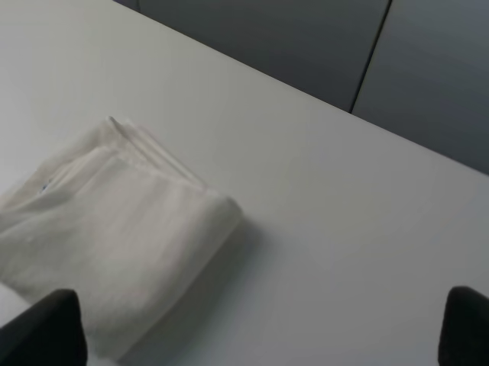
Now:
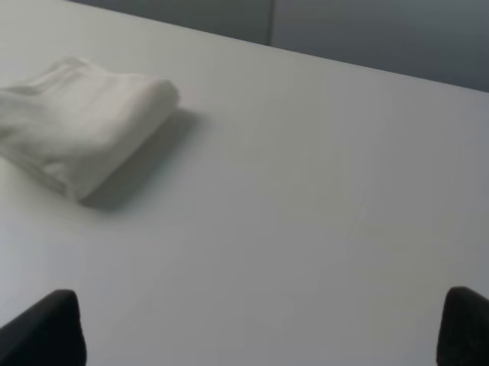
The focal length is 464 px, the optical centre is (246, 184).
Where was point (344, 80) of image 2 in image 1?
[464, 219]
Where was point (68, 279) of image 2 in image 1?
out of view
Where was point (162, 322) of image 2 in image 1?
out of view
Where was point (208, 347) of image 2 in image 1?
out of view
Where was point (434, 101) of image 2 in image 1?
out of view
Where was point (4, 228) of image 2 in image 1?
out of view
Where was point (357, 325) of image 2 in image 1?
out of view
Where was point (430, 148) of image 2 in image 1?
out of view
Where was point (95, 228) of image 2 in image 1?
out of view
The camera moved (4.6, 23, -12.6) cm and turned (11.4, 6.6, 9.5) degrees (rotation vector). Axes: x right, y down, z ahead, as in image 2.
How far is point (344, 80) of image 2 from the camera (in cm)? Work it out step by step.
In image 1: (464, 219)
Lens distortion: small
With the camera's turn undone = (464, 219) rotated by (-11.4, -6.6, -9.5) degrees = (417, 278)
Parallax in y = 278 - 80 = 198 px
Pixels from centre = 278 - 184 = 94 px
Depth = (focal length * move down - pixels from centre * move ahead) / parallax = (464 * 23 - 94 * (-12.6)) / 198 = (10672 - (-1184.4)) / 198 = 11856.4 / 198 = 59.9 cm
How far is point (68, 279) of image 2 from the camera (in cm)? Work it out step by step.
In image 1: out of view, so can't triangulate
Depth by eye: about 40.6 cm
